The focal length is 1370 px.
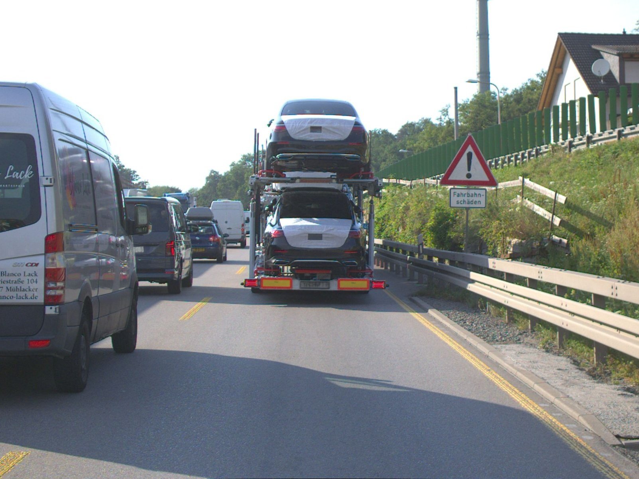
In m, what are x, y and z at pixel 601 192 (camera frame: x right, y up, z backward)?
(6.41, 1.05, -31.10)

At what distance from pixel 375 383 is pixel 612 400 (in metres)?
2.49

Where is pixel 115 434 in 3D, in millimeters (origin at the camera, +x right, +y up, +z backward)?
(-1461, -1386, -9801)

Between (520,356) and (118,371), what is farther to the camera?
(520,356)

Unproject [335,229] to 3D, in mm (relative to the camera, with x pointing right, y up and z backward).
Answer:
(275, 179, -23819)

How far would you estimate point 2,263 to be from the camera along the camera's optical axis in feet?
33.6

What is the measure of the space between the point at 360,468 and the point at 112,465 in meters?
1.55

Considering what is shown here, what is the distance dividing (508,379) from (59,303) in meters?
4.72

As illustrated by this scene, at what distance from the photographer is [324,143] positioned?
23771mm

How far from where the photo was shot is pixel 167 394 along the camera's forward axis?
11.9m

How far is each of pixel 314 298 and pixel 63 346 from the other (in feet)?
53.0

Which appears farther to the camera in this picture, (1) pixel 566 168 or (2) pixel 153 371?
(1) pixel 566 168

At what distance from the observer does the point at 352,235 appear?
78.2ft

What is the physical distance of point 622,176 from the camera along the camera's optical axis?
121 feet

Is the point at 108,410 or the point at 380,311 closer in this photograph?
the point at 108,410

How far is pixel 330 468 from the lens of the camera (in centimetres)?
838

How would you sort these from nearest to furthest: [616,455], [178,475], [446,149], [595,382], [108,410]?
[178,475]
[616,455]
[108,410]
[595,382]
[446,149]

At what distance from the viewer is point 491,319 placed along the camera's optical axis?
20.4m

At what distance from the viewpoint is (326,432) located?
983 cm

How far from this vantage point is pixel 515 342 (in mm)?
16852

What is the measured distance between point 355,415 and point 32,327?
260cm

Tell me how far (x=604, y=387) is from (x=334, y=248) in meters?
12.0

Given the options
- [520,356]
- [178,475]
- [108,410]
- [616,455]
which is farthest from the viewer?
[520,356]
